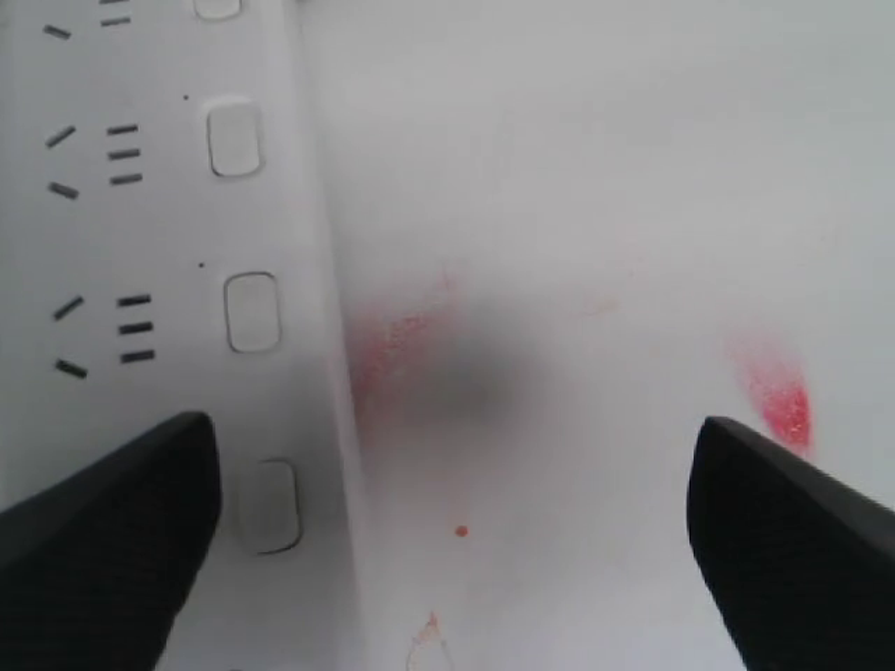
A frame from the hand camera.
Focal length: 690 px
If the hand keeps moving straight where it points, how far until the fingertips are level with the strip at column 141, row 225, in cm? Answer in a sentence.
Answer: The fingertips would come level with the strip at column 141, row 225 after a forward move of 5.4 centimetres.
How far does the strip at column 141, row 225 sit to either side of the jaws, in cm? Answer in a sentence.
Answer: Relative to the jaws, the side-to-side position of the strip at column 141, row 225 is 7.0 centimetres left.
Is the gripper to the left of the switch at column 269, row 508 in the image? (yes/no)
Answer: no
Homework: given the wrist camera view, must the robot's hand move up or down to point directly at the strip at column 141, row 225? Answer in a sentence.
Answer: Seen from the hand camera, aiming at the strip at column 141, row 225 calls for a shift up.
camera to the switch at column 269, row 508 distance pls
In cm, please. Answer in a sentence.
Answer: The switch at column 269, row 508 appears at a camera distance of 14.5 centimetres.
